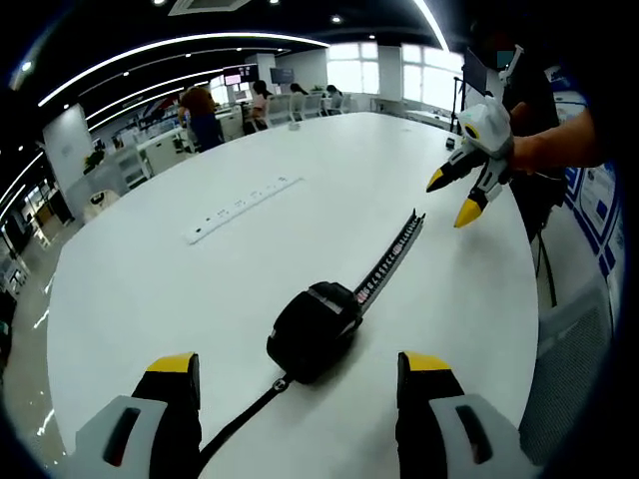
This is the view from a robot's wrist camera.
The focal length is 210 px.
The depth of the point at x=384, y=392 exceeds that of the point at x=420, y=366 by 7.6 centimetres.
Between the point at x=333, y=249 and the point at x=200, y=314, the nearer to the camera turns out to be the point at x=200, y=314.
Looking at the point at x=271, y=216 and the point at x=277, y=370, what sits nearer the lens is the point at x=277, y=370.
